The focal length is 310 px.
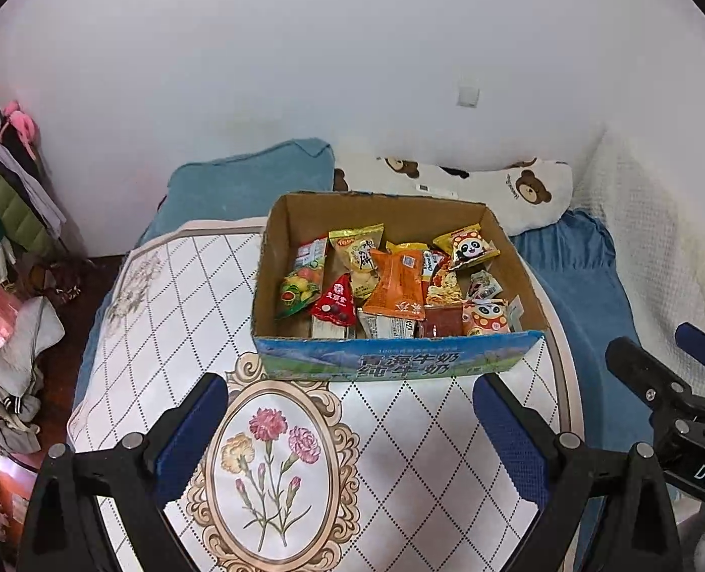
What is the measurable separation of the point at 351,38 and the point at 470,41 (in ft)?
1.41

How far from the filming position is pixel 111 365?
0.37 metres

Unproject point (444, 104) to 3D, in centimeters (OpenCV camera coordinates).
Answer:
(35.6, -70.0, 100.8)

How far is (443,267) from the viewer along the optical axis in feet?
1.51

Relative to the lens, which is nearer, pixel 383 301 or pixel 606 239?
pixel 383 301

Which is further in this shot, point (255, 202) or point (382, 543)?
point (255, 202)

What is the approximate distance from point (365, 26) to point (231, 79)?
1.718 ft

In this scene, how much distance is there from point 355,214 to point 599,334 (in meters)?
0.94

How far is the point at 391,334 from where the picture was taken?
0.38 m

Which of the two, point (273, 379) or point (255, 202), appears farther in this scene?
point (255, 202)

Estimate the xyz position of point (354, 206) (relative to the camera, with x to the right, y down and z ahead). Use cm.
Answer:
(0.2, -12.2, 46.3)

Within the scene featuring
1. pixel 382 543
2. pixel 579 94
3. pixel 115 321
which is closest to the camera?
pixel 382 543

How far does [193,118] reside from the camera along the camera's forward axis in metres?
1.01

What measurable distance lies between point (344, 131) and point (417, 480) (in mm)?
1170

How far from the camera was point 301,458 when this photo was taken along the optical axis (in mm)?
328

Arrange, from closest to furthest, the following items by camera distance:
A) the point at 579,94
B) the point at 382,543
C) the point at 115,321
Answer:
the point at 382,543
the point at 115,321
the point at 579,94

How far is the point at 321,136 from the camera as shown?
1.13m

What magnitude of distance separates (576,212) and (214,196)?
157.7 cm

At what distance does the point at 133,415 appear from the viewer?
12.78 inches

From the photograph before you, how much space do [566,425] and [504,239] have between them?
0.30m

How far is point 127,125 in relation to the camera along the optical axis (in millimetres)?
962

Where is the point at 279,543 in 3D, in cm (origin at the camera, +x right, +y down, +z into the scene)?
(-8.7, 31.0, 26.7)

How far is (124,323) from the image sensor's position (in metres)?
0.42
